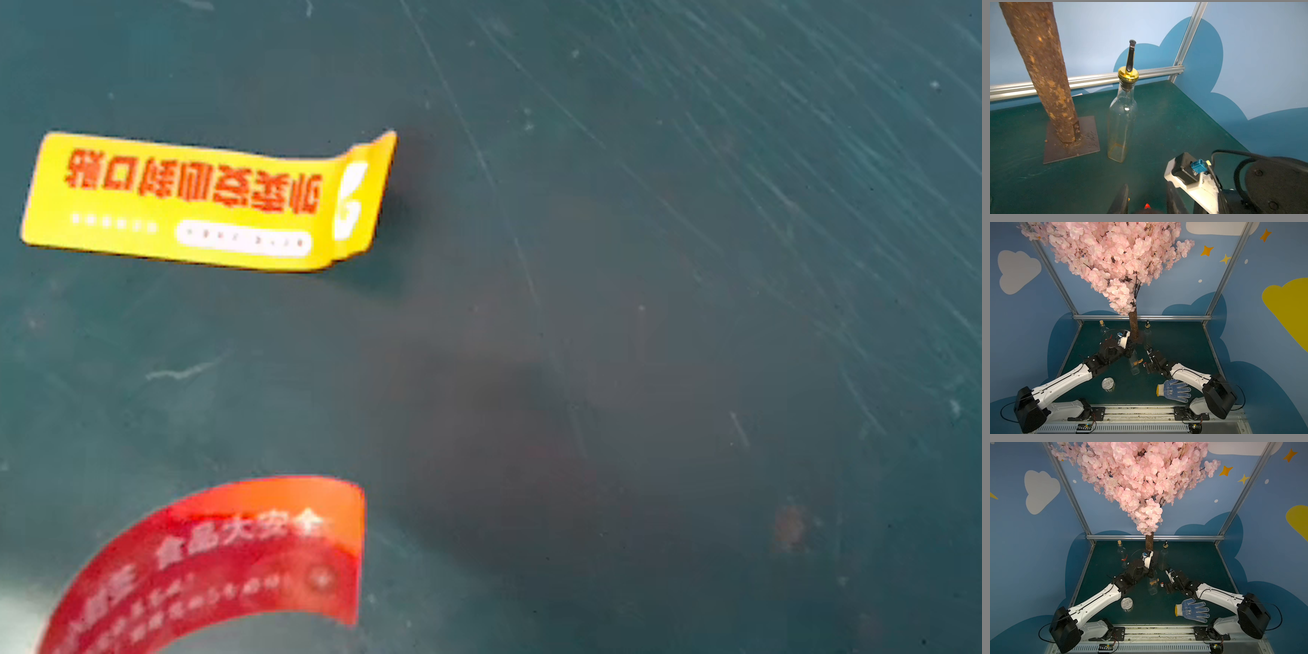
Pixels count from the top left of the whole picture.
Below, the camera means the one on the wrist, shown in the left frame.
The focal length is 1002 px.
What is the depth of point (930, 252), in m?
0.188
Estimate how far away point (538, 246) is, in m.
0.191
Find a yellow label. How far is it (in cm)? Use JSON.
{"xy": [208, 204], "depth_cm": 19.4}
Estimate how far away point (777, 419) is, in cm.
18.3
